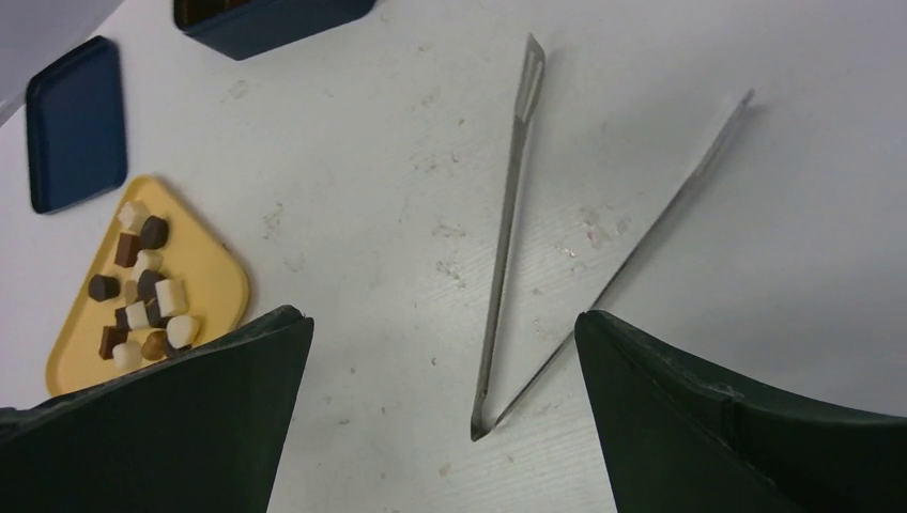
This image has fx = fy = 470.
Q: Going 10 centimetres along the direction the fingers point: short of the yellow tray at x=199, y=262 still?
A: yes
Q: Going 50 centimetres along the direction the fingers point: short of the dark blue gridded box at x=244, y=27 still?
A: no
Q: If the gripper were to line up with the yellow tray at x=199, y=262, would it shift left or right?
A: From the hand's current position, the yellow tray at x=199, y=262 is to the left.
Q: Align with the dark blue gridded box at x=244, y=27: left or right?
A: The side of the gripper that the dark blue gridded box at x=244, y=27 is on is the left.
